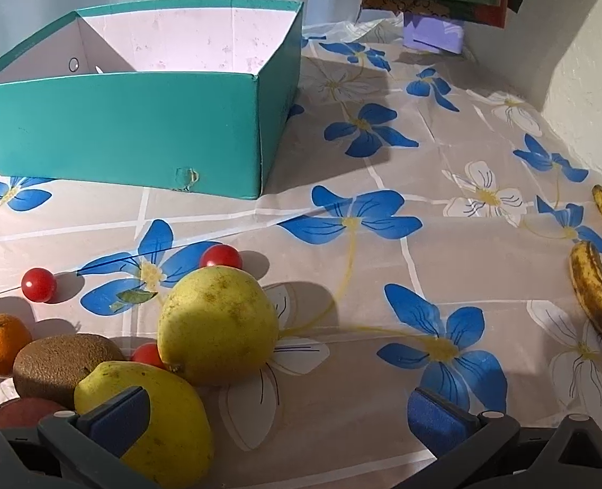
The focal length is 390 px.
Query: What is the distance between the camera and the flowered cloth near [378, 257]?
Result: 0.284 m.
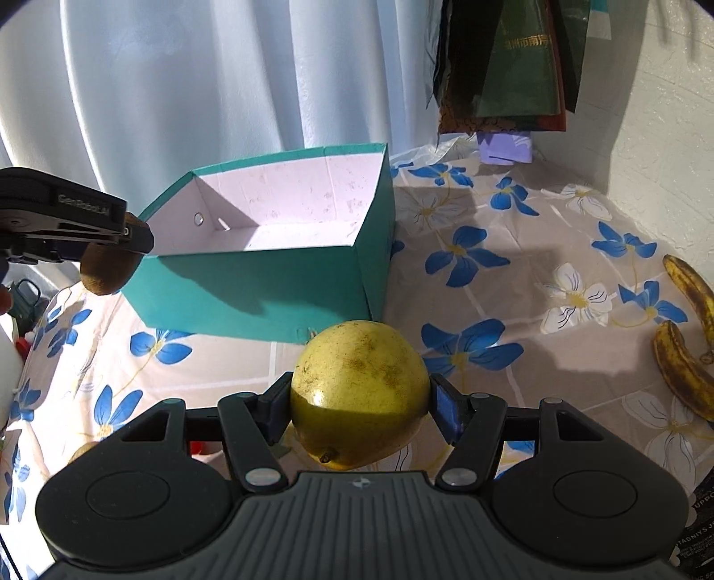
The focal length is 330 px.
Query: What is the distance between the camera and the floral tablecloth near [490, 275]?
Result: 0.332 m.
